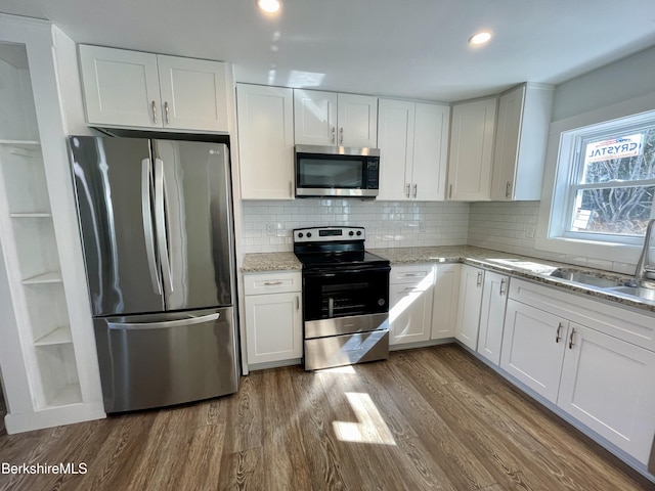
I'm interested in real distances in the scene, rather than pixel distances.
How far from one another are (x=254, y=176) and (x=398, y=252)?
62.7 inches

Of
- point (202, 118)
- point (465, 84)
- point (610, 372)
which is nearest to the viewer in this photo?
point (610, 372)

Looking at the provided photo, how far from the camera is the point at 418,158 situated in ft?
8.89

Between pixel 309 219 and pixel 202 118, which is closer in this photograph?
pixel 202 118

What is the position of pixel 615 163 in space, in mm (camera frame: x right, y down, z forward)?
(2198, -629, 2074)

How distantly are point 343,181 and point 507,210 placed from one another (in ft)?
5.70

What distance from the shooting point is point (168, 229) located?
1.73m

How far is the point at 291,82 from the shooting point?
2.24m

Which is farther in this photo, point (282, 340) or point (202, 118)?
point (282, 340)

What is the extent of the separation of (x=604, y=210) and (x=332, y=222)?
2.24m

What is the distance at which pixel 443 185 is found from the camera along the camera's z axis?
281 centimetres

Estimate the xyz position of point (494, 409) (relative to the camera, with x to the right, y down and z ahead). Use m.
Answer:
(1.18, 1.16, 1.92)

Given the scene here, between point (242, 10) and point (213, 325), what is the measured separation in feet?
6.17

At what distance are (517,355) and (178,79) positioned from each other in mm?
3158

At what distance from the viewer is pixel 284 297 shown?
224 centimetres

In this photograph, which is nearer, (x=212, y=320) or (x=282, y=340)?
(x=212, y=320)

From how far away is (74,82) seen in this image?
1673 mm

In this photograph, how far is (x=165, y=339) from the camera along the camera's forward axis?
6.03ft

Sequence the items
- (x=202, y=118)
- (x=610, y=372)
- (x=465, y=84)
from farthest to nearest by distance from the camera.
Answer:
1. (x=465, y=84)
2. (x=202, y=118)
3. (x=610, y=372)

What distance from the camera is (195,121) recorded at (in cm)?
191

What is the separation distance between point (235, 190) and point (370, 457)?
1964 millimetres

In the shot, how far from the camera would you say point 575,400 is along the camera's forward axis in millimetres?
1686

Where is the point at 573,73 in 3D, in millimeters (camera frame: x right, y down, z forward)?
(1865, -1307, 2061)
